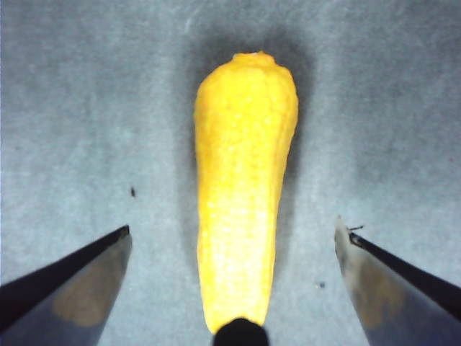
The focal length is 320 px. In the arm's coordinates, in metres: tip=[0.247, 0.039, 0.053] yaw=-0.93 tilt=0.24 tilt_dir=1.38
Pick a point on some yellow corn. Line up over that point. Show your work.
Yellow corn: at (241, 195)
Where the gripper would land: (246, 228)
Gap right in the picture ≈ -0.003 m
Gap up in the picture ≈ 0.016 m
Picture right, in the arm's axes = (cos(yaw), sin(yaw)) = (cos(-0.93), sin(-0.93)) = (0.598, -0.802)
Picture up, in the arm's axes = (-sin(yaw), cos(yaw)) = (0.802, 0.598)
Move = gap right × picture right + gap up × picture up = -0.003 × (0.598, -0.802) + 0.016 × (0.802, 0.598) = (0.011, 0.012) m
New position = tip + move = (0.247, 0.039) + (0.011, 0.012) = (0.258, 0.051) m
Length of the move = √(0.011² + 0.012²) = 0.016 m
Lined up before moving (within 0.02 m)? 0.016 < 0.02, so yes
